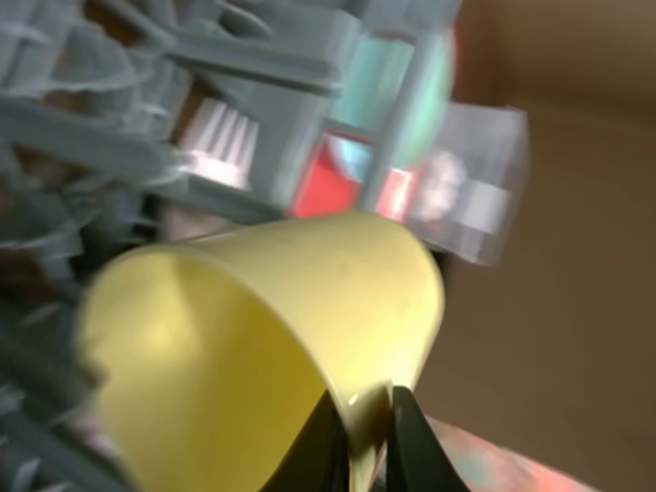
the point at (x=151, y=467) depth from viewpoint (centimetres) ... 13.0
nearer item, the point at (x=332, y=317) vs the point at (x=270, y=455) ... point at (x=332, y=317)
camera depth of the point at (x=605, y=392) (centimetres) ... 90.2
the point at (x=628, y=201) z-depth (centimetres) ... 89.2
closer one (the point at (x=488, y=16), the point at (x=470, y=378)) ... point at (x=488, y=16)
